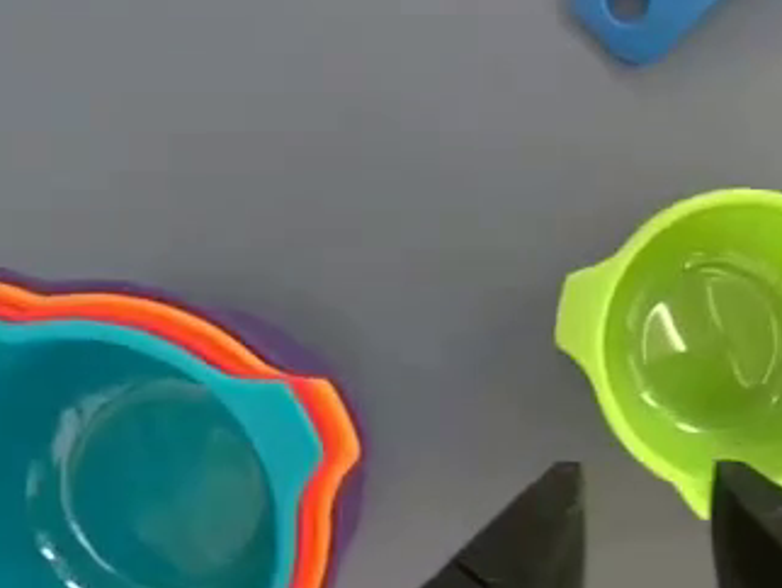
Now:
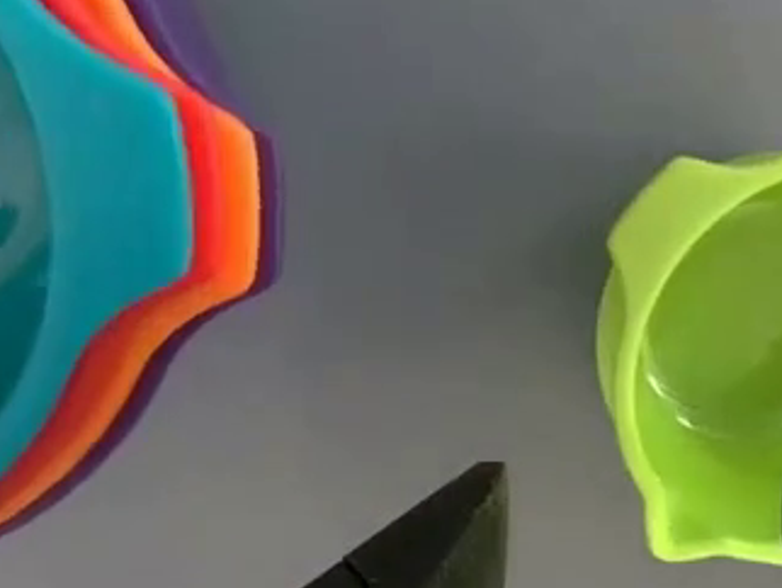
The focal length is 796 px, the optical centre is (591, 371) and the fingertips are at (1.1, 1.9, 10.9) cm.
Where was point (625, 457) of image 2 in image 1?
[647, 465]
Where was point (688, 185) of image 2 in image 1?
[581, 288]
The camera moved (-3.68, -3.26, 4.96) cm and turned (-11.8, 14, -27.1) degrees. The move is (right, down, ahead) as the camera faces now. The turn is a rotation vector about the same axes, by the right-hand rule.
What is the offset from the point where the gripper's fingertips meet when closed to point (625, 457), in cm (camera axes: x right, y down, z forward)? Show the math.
Same point in image 1: (647, 465)
Lens distortion: small
With the camera's turn undone = (647, 465) rotated by (11.8, -14, 27.1) degrees = (447, 275)
Parallax in y = 275 - 457 = -182 px
Pixels from centre = 275 - 371 = -96 px
Depth = (focal length * move down - pixels from centre * move ahead) / parallax = (796 * (-3.26) - (-96) * 4.96) / (-182) = (-2594.96 - (-476.16)) / (-182) = -2118.8 / (-182) = 11.6 cm
Right of the camera = (x - centre x) * depth / focal length = (625 - 591) * 11.6 / 796 = 0.5 cm
Down from the camera = (y - centre y) * depth / focal length = (457 - 371) * 11.6 / 796 = 1.3 cm
From the fingertips = (right, down, depth) - fingertips = (0.5, 1.3, 11.6) - (1.1, 1.9, 10.9) = (-0.6, -0.6, 0.7) cm
Between the fingers? maybe
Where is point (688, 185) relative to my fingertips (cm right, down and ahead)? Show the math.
Same point in image 1: (581, 288)
Lens distortion: small
With the camera's turn undone = (581, 288) rotated by (11.8, -14, 27.1) degrees = (467, 75)
Parallax in x = 467 - 688 = -221 px
Pixels from centre = 467 - 591 = -124 px
Depth = (focal length * move right - pixels from centre * move ahead) / parallax = (796 * (-3.68) - (-124) * 4.96) / (-221) = (-2929.28 - (-615.04)) / (-221) = -2314.24 / (-221) = 10.5 cm
Right of the camera = (x - centre x) * depth / focal length = (688 - 591) * 10.5 / 796 = 1.3 cm
Down from the camera = (y - centre y) * depth / focal length = (185 - 371) * 10.5 / 796 = -2.5 cm
From the fingertips = (right, down, depth) - fingertips = (1.3, -2.5, 10.5) - (1.1, 1.9, 10.9) = (0.2, -4.4, -0.4) cm
Between the fingers? no
